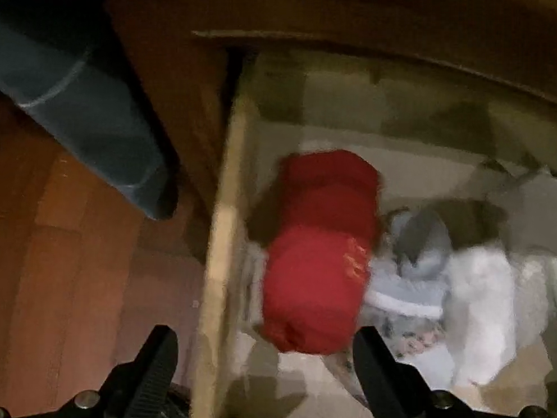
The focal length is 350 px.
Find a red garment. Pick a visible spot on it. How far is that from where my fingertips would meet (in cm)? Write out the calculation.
Where the fingertips would meet: at (263, 326), depth ≈ 13.1 cm
Red garment: at (318, 264), depth ≈ 18.2 cm
Ahead = object depth - fingertip depth = 18.2 - 13.1 = 5.1 cm
Right of the fingertips ≈ 2.9 cm
Down from the fingertips ≈ -2.0 cm
Total distance = √(ahead² + right² + down²) = √(5.1² + 2.9² + (-2.0)²) = 6.2 cm
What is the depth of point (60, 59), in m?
0.108
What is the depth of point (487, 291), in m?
0.181
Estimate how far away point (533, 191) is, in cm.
19.3
